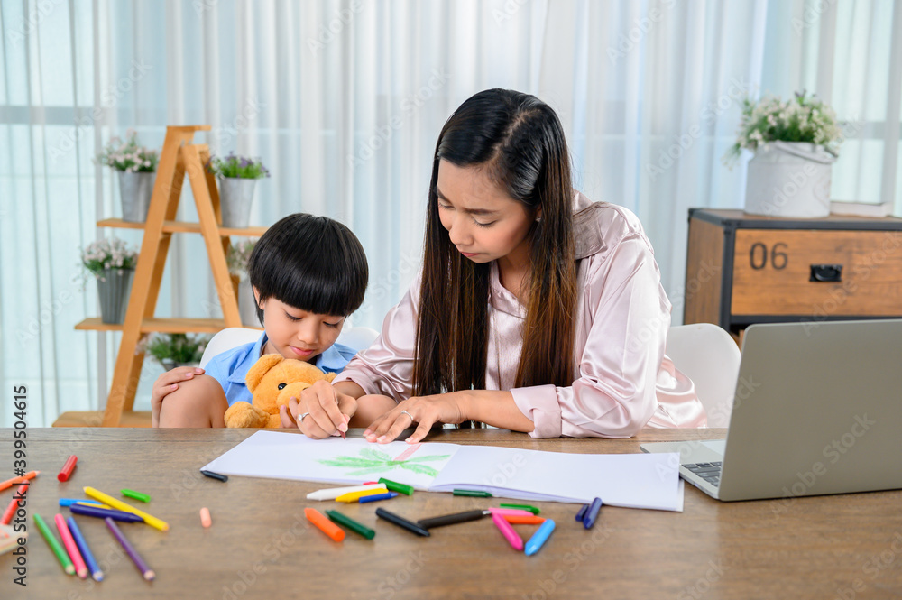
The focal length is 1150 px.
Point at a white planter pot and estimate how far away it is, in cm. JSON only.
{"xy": [789, 180], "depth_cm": 309.2}
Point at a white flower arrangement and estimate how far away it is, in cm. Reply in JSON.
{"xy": [786, 124], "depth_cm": 308.8}
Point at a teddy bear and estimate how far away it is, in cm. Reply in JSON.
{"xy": [272, 390], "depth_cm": 193.9}
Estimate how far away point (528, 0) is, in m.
3.41
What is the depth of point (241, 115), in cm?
344.1
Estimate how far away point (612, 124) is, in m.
3.50
